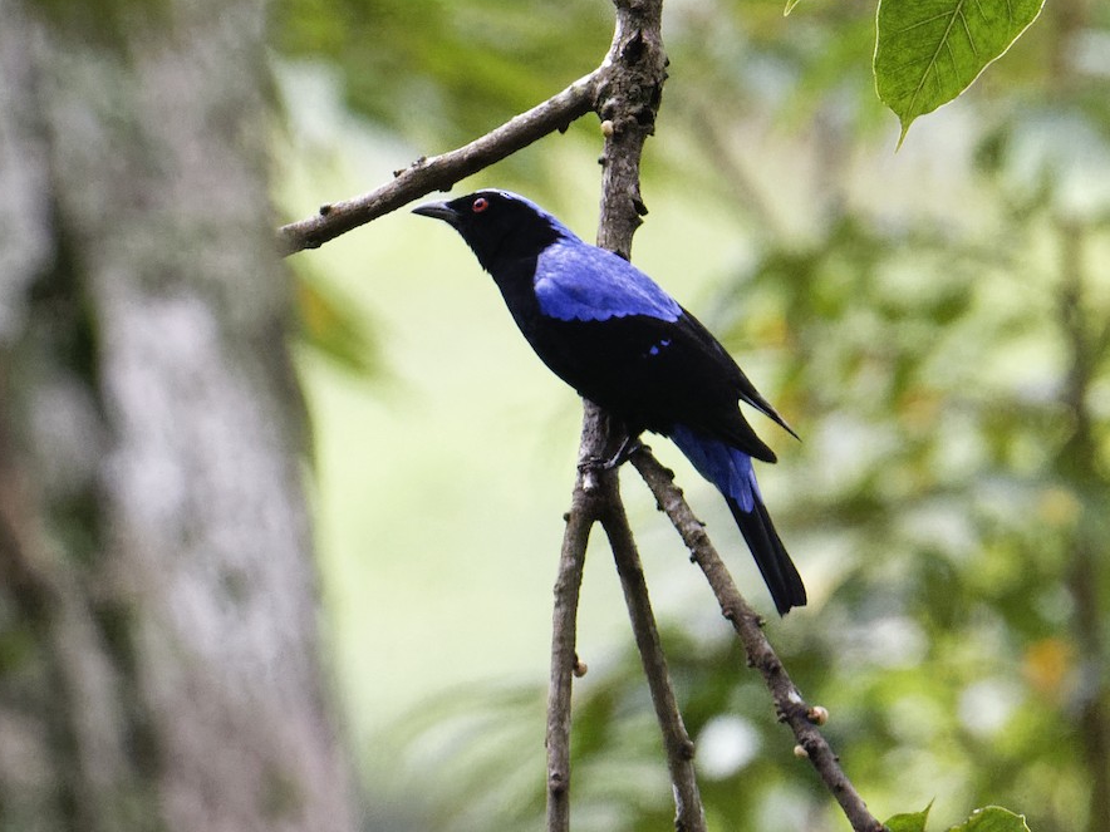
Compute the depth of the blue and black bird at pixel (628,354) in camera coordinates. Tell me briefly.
35.4 inches or so.
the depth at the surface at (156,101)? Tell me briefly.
Depth: 24.8 inches.
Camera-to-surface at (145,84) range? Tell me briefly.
It's roughly 24.7 inches from the lens.
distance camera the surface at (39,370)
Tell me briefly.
The camera is 23.3 inches from the surface at (39,370).
